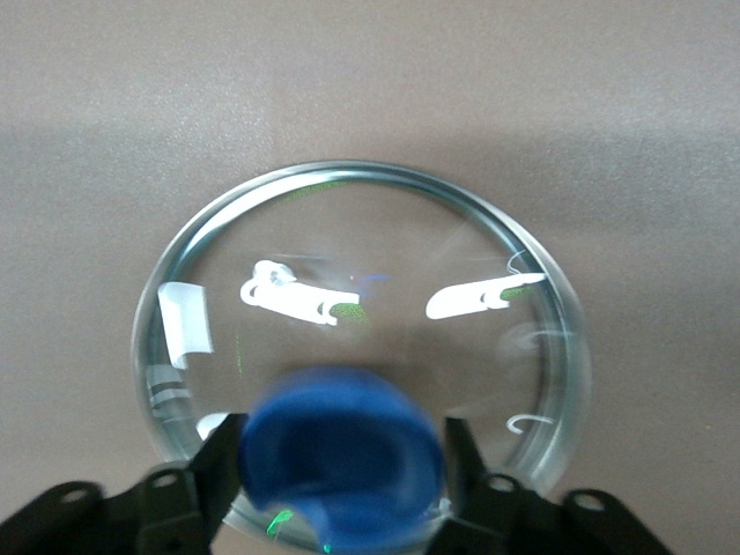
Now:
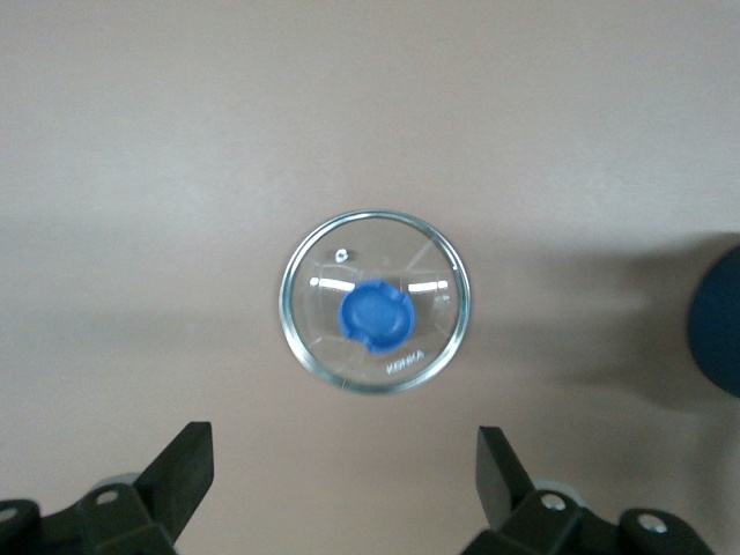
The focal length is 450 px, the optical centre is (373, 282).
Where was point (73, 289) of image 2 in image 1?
out of view
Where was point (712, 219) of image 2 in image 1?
out of view
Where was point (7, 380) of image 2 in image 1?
out of view
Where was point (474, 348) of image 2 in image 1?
[574, 460]
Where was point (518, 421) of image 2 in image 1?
out of view
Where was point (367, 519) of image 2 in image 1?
out of view
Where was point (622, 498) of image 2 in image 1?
out of view
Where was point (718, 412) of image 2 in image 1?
out of view
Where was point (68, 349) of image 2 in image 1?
out of view
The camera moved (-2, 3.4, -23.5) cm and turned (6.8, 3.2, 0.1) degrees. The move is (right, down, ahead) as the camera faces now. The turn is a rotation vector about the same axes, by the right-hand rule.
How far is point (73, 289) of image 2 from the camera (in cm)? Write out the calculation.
In image 1: out of view, so can't triangulate
Depth by eye: about 40.6 cm
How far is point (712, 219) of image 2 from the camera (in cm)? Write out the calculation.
In image 1: out of view, so can't triangulate
Depth by eye: about 40.1 cm
